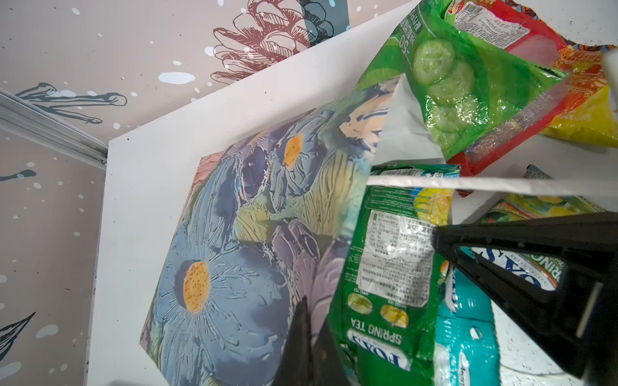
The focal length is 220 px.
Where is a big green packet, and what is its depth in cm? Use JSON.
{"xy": [473, 85], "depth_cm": 19.7}
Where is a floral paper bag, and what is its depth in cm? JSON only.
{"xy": [258, 252], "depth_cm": 12.9}
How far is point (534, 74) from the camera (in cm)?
17.0
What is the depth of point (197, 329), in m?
0.14
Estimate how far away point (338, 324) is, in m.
0.16
